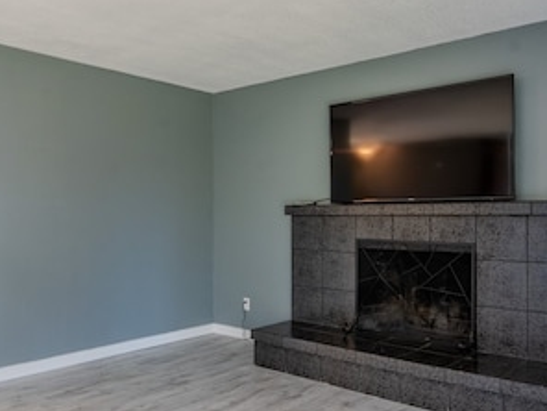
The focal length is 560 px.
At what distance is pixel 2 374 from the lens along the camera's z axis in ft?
12.8

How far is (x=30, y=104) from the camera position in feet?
13.6

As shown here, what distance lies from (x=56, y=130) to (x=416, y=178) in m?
2.78

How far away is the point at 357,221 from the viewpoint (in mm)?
4447

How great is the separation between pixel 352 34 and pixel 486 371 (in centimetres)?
232

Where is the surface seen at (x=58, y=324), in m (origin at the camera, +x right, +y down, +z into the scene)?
(-1.70, 0.94, 4.26)

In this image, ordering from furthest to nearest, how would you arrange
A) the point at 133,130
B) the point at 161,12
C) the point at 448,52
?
1. the point at 133,130
2. the point at 448,52
3. the point at 161,12

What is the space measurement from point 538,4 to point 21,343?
412 centimetres

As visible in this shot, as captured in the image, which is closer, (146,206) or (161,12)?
(161,12)

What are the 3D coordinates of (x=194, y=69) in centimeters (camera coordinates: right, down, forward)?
(-68, -114, 473)

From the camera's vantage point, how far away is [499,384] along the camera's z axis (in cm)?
318

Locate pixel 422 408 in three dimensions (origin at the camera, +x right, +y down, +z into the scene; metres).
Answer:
(0.92, 1.26, 3.48)

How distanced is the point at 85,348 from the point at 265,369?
1472 mm

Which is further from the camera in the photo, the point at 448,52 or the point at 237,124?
the point at 237,124

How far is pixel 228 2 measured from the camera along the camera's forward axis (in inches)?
129

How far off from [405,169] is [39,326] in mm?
3013

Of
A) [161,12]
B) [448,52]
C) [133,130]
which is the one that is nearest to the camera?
[161,12]

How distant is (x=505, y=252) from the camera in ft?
12.2

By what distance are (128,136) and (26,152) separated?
0.95 meters

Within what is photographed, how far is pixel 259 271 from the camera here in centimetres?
521

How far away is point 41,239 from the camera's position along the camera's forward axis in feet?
13.7

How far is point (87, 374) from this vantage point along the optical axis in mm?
4090

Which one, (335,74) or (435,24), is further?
(335,74)
